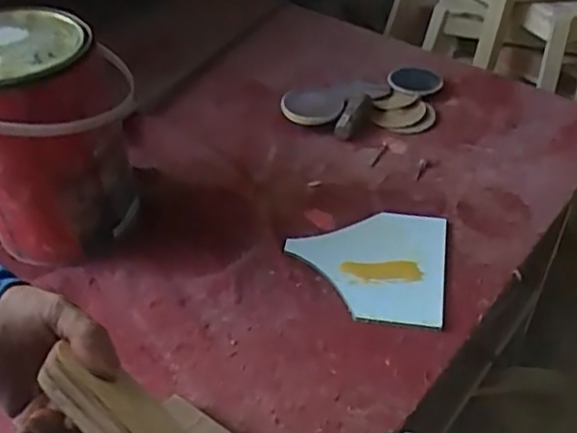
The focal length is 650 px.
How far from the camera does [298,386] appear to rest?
672mm

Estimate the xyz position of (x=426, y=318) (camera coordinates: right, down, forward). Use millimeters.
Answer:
(158, 116, 732)

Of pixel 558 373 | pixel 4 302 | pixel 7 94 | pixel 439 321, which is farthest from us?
pixel 558 373

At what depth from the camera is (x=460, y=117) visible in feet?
3.524

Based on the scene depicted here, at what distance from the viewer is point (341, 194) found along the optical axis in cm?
90.3

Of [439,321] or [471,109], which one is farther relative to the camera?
[471,109]

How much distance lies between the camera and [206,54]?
1176 mm

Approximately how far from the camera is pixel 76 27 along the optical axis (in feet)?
2.387

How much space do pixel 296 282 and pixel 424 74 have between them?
51.7cm

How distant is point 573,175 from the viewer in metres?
0.951

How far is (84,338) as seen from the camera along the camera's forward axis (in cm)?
41.3

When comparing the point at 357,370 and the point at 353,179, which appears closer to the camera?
the point at 357,370

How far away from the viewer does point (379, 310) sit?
0.740m

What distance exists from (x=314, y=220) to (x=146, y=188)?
232 millimetres

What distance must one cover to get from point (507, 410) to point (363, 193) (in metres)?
0.762

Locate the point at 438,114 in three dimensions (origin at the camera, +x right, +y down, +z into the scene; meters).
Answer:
(0.244, -0.165, 1.061)

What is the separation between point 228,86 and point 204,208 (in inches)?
13.78

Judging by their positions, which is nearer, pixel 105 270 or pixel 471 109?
pixel 105 270

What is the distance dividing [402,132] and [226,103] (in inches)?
12.69

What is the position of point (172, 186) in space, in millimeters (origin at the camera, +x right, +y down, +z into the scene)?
(-157, -40, 912)

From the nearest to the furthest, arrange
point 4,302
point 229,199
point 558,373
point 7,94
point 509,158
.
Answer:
point 4,302, point 7,94, point 229,199, point 509,158, point 558,373

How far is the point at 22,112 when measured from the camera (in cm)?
66.7

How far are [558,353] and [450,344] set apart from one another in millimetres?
938
